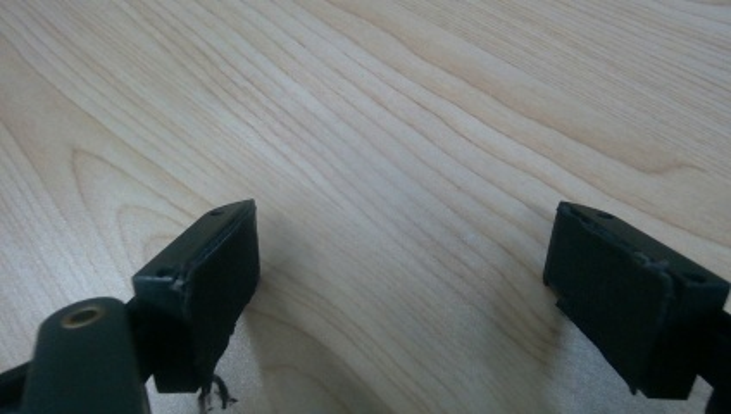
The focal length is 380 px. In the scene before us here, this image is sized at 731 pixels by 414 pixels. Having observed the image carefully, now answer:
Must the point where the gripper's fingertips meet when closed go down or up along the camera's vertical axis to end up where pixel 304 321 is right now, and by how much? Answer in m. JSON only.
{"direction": "down", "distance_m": 0.027}

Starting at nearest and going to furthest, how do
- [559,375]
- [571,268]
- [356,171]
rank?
[571,268] < [559,375] < [356,171]

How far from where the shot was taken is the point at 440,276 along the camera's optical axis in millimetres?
119

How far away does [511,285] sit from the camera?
11.7 centimetres

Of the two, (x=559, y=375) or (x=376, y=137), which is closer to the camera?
(x=559, y=375)

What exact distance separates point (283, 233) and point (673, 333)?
0.334 feet

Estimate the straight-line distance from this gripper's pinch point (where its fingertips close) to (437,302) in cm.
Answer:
2.6

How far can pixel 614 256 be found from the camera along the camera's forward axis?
0.073 meters

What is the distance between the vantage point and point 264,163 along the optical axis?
135 mm

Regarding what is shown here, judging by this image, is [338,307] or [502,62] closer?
[338,307]

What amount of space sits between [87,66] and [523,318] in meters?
0.192

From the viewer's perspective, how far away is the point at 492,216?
126 mm

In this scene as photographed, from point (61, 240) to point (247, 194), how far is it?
0.064m

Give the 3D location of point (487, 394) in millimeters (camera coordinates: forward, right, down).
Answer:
(108, 36, 54)

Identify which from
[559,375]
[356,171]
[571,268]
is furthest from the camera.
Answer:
[356,171]

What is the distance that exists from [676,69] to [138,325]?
19.6 centimetres

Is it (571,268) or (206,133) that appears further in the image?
(206,133)

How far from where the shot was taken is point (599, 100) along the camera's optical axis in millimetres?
142

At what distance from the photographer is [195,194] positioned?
0.131m

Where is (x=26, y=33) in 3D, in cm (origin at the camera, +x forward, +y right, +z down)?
(16.1, -14.6, -7.5)

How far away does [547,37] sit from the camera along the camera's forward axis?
153mm

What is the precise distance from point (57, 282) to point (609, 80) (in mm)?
210

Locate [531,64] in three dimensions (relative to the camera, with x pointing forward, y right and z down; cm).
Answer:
(14.8, 6.7, -5.7)

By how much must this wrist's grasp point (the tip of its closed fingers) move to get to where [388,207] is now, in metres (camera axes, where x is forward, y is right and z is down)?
(0.015, -0.001, -0.008)

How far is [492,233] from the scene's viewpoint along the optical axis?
0.405 ft

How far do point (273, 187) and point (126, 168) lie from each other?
2.15 inches

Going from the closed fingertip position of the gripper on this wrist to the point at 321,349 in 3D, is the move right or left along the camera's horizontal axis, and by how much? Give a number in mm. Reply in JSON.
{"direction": "left", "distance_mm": 22}
